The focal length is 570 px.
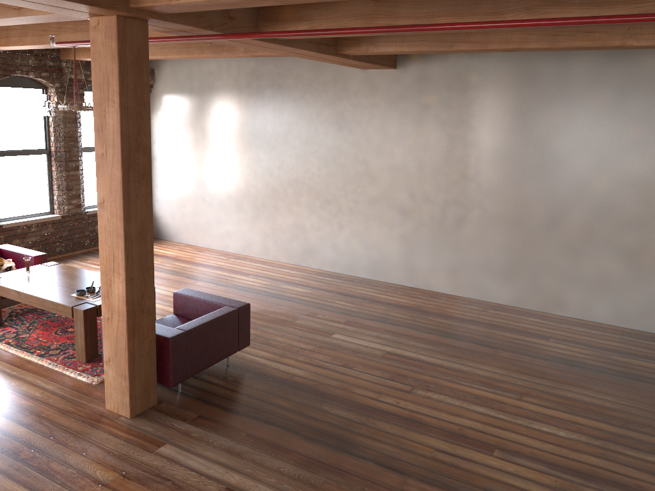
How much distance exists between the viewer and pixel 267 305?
23.9 feet

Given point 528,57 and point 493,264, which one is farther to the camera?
point 493,264

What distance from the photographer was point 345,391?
510cm

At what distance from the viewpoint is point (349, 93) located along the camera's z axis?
831 cm

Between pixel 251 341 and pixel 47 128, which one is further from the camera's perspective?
pixel 47 128

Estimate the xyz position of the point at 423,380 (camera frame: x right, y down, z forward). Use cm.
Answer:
(91, 152, 537)

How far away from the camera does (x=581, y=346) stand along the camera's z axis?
6.30m

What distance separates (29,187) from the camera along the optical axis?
8792 mm

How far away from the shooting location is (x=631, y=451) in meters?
4.32

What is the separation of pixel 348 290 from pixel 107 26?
4994 mm

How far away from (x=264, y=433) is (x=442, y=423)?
1.44m

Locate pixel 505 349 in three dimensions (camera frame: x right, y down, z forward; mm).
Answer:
(1924, 1411, 6143)

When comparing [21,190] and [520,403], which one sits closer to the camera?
[520,403]

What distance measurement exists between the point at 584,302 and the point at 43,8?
6.58m

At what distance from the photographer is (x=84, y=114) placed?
6464mm

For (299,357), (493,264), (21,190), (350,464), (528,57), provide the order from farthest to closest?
(21,190), (493,264), (528,57), (299,357), (350,464)

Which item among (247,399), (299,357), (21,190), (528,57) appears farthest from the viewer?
(21,190)

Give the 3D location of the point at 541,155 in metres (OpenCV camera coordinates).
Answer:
(2.68, -0.80, 7.11)

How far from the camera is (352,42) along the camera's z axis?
627cm

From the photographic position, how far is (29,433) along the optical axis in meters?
4.28

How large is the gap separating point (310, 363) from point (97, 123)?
3002 millimetres

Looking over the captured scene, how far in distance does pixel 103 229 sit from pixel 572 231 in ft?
18.0

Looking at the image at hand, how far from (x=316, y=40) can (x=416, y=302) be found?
3645mm
